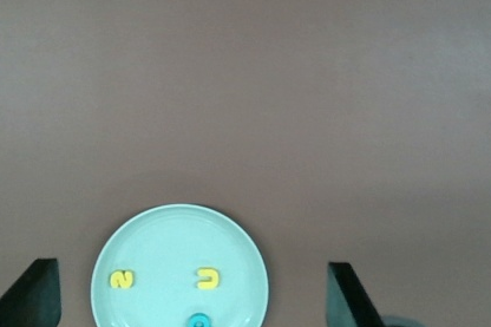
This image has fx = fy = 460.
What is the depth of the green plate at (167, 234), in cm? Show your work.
Actual size ≈ 20.0 cm
Opposite edges: (90, 292), (268, 292)
Apparent size = 268 − 90 = 178 px
Depth = focal length × actual size / apparent size = 460 × 20.0 / 178 = 51.7 cm
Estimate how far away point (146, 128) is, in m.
0.538
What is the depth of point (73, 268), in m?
0.530
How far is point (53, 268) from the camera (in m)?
0.146
